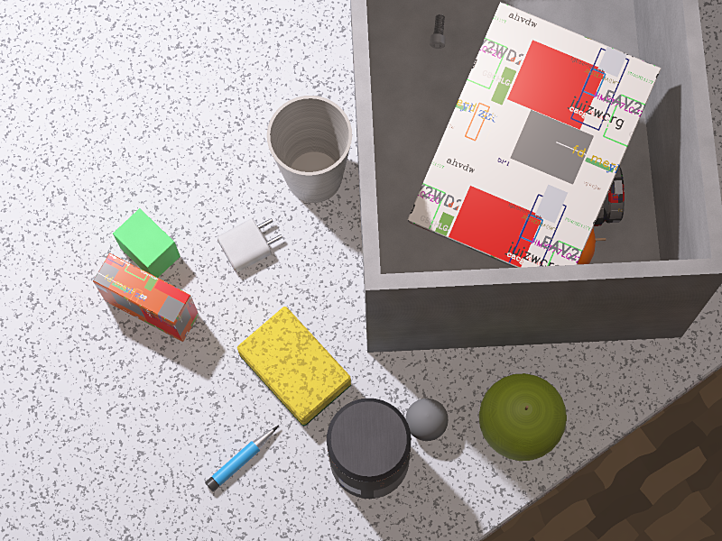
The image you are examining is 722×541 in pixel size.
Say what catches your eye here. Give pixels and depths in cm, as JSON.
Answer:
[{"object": "block", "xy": [146, 243], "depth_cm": 151.7}, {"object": "sponge", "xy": [294, 365], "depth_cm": 149.9}]

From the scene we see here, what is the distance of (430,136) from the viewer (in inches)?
62.71

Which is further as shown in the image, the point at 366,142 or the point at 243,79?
the point at 243,79

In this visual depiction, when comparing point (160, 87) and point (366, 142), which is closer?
point (366, 142)

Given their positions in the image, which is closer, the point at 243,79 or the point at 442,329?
the point at 442,329

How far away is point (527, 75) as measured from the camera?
140.7 centimetres

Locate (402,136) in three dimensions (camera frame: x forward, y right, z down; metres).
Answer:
(1.593, 0.042, -0.133)

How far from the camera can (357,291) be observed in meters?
1.552

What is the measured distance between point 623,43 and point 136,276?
1.779 ft

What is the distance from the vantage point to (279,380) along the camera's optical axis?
1.495 m

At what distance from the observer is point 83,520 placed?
1492mm

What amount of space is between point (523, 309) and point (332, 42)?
38.3 centimetres

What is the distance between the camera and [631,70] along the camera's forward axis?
140.0cm

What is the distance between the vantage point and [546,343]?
1535 mm

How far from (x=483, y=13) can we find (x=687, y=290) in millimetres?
408

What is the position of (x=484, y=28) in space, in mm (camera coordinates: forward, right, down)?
(1625, 124, -245)

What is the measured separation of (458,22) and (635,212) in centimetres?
26.3

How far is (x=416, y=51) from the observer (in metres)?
1.619
